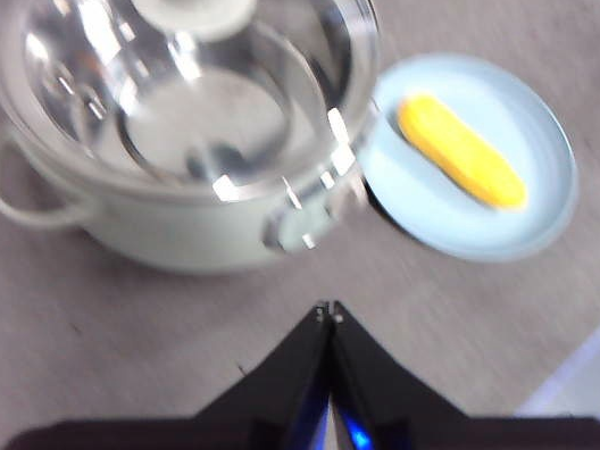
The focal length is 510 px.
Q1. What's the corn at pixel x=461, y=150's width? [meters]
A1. 0.045 meters.

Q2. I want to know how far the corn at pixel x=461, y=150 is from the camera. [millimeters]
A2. 454 millimeters.

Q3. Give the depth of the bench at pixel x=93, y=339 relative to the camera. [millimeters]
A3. 381 millimeters.

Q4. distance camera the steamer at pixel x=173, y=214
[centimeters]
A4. 29.7 centimeters.

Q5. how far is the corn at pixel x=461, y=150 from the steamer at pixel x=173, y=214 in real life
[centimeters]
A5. 26.6 centimeters.

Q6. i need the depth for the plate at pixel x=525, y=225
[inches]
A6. 18.0 inches.

